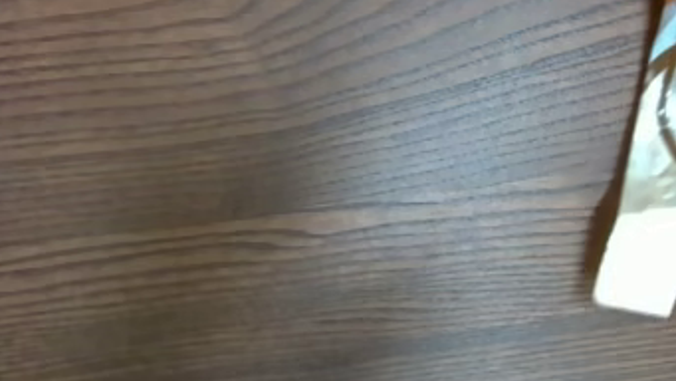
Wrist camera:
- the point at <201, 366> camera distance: 328 mm
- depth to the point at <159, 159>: 330 mm
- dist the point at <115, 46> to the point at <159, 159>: 57 mm
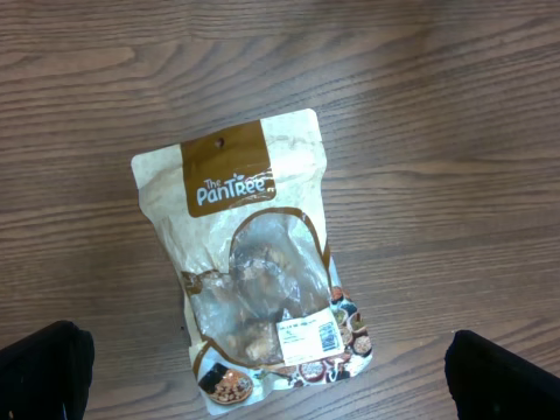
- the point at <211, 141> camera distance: 302 mm
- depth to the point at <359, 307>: 348 mm
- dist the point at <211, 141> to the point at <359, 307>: 197 mm
